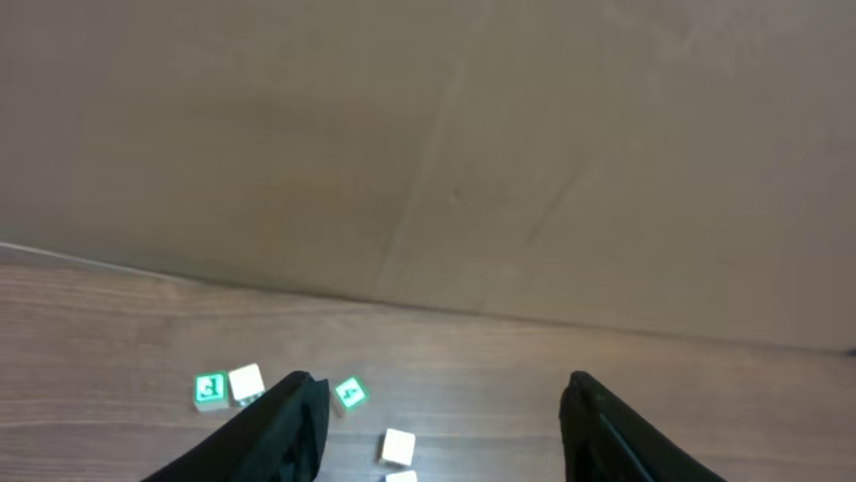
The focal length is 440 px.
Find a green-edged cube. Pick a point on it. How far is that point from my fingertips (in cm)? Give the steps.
Where the fingertips would meet: at (425, 395), depth ≈ 9.5 cm
Green-edged cube: at (209, 382), depth ≈ 44.8 cm
Ahead = object depth - fingertip depth = 44.8 - 9.5 = 35.3 cm
Right of the fingertips ≈ -22.8 cm
Down from the fingertips ≈ 11.2 cm
Distance = sqrt(ahead^2 + right^2 + down^2) = sqrt(35.3^2 + (-22.8)^2 + 11.2^2) = 43.5 cm
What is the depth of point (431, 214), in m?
0.43
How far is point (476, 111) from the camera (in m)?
0.33
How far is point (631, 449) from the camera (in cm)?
6.2
